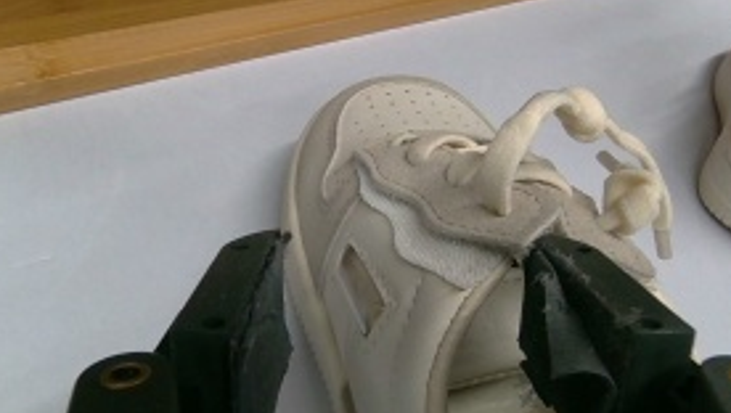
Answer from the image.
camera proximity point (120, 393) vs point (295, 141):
point (120, 393)
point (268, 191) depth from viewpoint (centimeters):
19.0
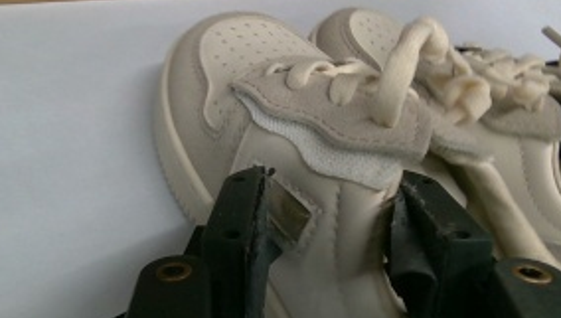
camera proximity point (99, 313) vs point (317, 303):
point (317, 303)
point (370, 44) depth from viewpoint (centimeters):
18.3
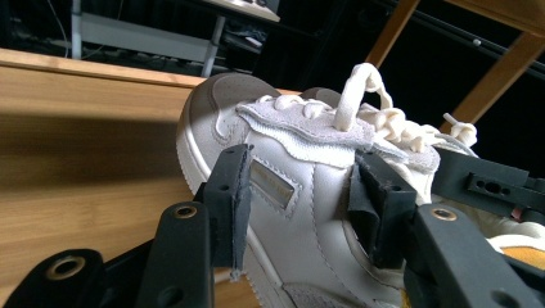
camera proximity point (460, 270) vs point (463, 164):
point (460, 270)
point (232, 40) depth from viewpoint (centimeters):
189.5
